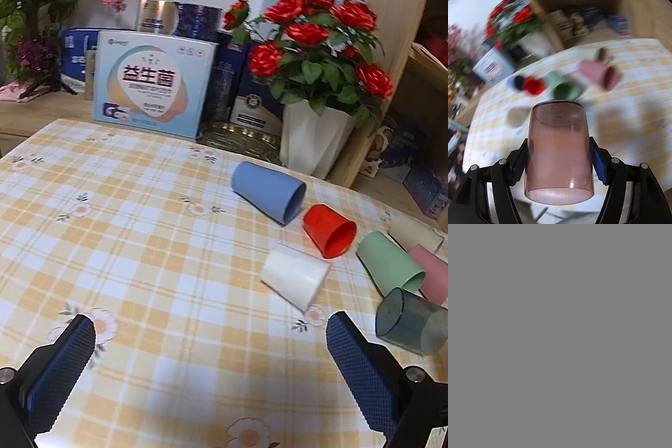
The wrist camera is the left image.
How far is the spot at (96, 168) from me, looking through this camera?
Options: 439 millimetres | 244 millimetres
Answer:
439 millimetres
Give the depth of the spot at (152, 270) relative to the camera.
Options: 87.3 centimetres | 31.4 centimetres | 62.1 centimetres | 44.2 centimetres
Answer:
31.4 centimetres
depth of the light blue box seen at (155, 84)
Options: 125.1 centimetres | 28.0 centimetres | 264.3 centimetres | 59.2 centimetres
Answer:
59.2 centimetres
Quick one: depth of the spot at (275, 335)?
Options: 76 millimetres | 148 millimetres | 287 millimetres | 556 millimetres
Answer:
287 millimetres
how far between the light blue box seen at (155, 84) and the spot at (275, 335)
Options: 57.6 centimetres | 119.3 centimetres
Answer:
57.6 centimetres
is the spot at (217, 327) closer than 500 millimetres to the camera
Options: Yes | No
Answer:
Yes
